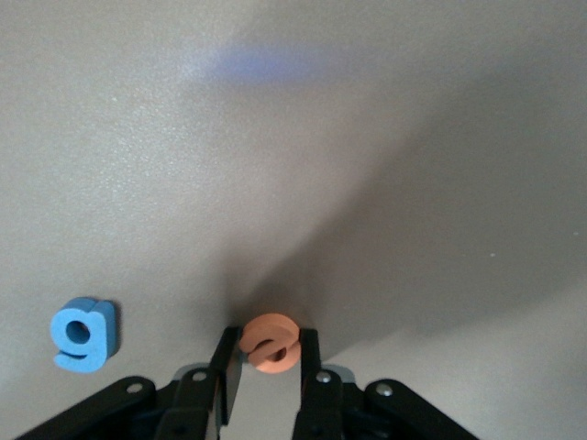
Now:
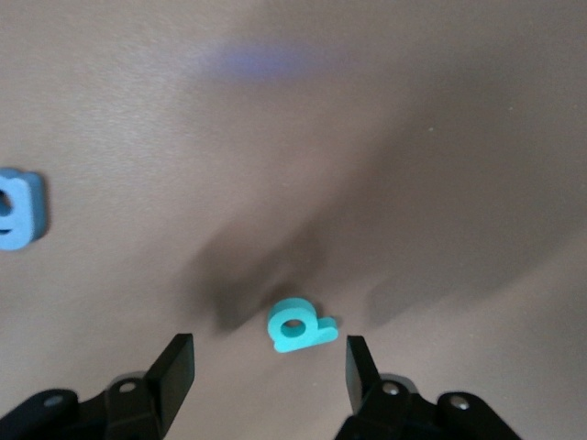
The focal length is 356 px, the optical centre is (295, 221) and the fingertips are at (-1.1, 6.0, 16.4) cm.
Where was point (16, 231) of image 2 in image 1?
[92, 355]
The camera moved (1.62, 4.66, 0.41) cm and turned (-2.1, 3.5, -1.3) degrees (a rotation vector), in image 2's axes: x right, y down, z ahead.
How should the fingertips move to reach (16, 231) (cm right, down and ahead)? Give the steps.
In image 1: (92, 355)
Lens distortion: small
With the camera's turn undone = (92, 355) rotated by (2.1, -3.5, 1.3) degrees = (62, 340)
Disparity in y = 340 − 231 = 109 px
Pixels from centre = 340 − 221 = 119 px
Depth = (focal length × move down − pixels from centre × move ahead) / disparity = (356 × 4.66 − 119 × 0.41) / 109 = (1658.96 − 48.79) / 109 = 1610.17 / 109 = 14.8 cm
Right of the camera = (x − centre x) × depth / focal length = (16 − 295) × 14.8 / 356 = -11.6 cm
Down from the camera = (y − centre y) × depth / focal length = (231 − 221) × 14.8 / 356 = 0.4 cm
Offset = (right, down, depth) − fingertips = (-11.6, 0.4, 14.8) − (-1.1, 6.0, 16.4) = (-10.5, -5.6, -1.6) cm
Would the fingertips close on that exact spot? no
